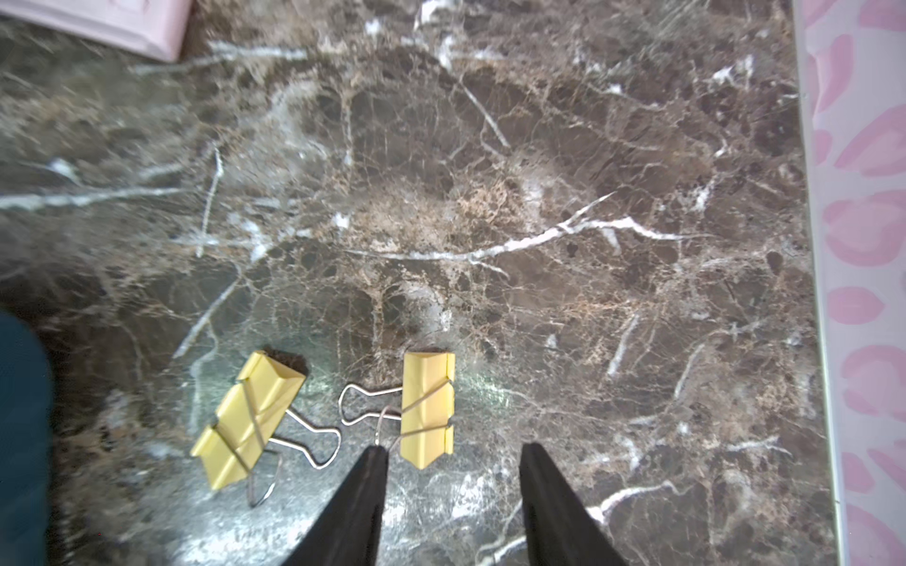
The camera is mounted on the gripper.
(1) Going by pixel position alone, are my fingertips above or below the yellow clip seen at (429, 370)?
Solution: below
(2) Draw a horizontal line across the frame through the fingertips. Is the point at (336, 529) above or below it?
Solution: below
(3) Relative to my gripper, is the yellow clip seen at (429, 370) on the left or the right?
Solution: left
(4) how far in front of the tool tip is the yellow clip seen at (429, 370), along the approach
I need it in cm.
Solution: 6.2 centimeters
